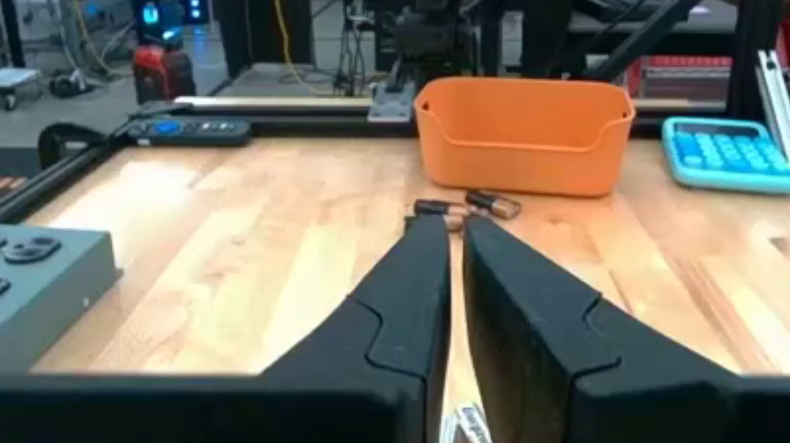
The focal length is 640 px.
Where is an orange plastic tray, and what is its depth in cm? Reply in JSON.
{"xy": [568, 123], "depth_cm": 64.4}
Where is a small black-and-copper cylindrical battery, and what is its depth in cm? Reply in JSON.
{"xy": [485, 201], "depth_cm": 57.8}
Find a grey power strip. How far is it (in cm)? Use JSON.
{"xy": [2, 331], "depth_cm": 34.8}
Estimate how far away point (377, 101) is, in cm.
81.4
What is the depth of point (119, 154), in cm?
71.1
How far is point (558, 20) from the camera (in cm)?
113.0
